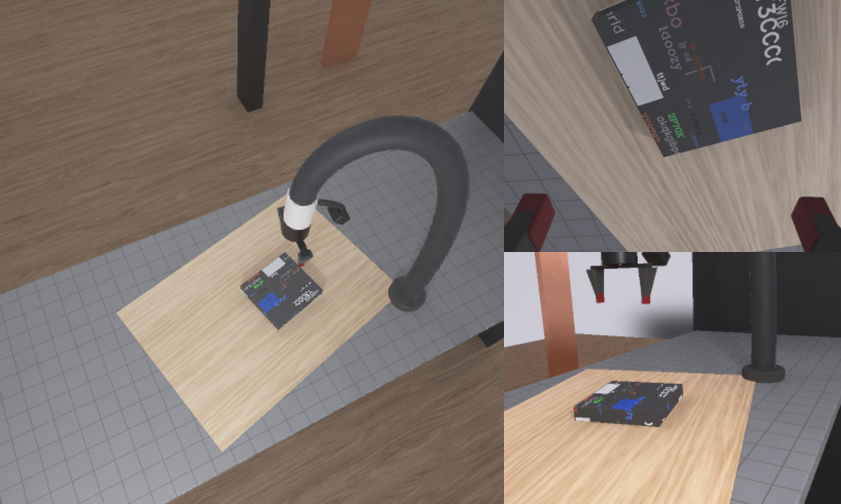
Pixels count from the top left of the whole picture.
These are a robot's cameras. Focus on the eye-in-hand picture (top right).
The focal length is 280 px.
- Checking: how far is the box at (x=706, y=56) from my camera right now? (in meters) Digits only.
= 0.229
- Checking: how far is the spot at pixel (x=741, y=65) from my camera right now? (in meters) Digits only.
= 0.234
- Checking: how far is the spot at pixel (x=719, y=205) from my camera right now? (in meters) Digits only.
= 0.381
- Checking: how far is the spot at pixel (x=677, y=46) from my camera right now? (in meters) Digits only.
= 0.225
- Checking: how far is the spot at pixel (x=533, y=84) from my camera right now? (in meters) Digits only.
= 0.273
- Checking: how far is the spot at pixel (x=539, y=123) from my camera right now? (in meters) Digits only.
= 0.301
